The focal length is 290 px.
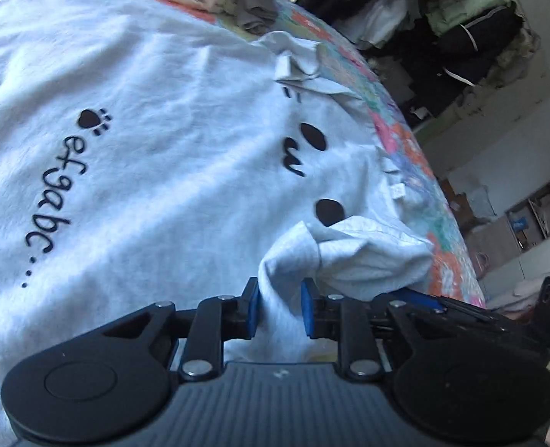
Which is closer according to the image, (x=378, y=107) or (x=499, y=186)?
(x=378, y=107)

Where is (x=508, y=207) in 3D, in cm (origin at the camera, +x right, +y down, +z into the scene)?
(242.0, -15.0, 222.6)

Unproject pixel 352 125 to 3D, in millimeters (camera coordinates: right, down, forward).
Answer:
(127, -160, 437)

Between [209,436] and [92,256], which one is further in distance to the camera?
[92,256]

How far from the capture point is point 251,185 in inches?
9.44

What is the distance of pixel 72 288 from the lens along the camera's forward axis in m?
0.119

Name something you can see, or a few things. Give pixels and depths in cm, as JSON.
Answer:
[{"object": "grey shirt", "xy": [153, 197], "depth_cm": 18.2}]

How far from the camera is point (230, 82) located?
298 mm

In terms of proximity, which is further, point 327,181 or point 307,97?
point 307,97

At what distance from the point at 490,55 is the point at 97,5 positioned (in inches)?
68.27

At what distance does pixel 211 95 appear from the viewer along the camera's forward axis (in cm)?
26.8

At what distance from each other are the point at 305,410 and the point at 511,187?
331.7cm

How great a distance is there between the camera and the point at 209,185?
215mm

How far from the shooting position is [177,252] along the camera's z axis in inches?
6.85

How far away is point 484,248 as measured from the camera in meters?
2.272

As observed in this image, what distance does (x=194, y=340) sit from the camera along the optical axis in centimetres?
7.1

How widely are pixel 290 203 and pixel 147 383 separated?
22.0 centimetres

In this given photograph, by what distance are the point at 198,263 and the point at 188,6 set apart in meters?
0.417
